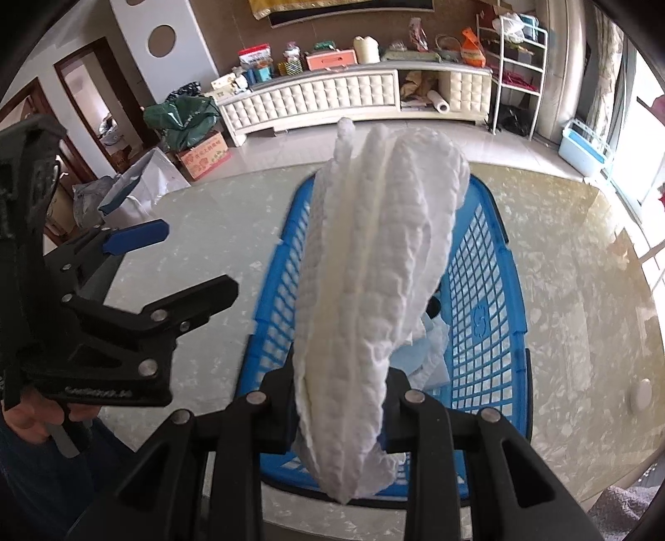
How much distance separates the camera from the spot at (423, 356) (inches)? Maybe 8.6 in.
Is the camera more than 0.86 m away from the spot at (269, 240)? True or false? false
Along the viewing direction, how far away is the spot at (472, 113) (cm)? 113.6 cm.
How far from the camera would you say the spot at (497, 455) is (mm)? The spot at (497, 455) sits about 47 mm away.
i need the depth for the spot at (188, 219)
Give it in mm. The spot at (188, 219) sits about 471 mm away.
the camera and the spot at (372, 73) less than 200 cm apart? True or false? true
